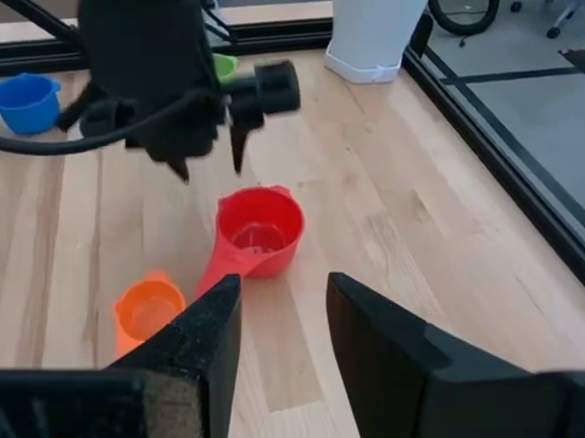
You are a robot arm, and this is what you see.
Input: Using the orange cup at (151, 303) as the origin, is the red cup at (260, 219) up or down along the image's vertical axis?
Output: Up
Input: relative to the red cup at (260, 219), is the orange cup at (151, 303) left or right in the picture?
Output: Left
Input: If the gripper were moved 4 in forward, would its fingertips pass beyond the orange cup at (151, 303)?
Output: Nope
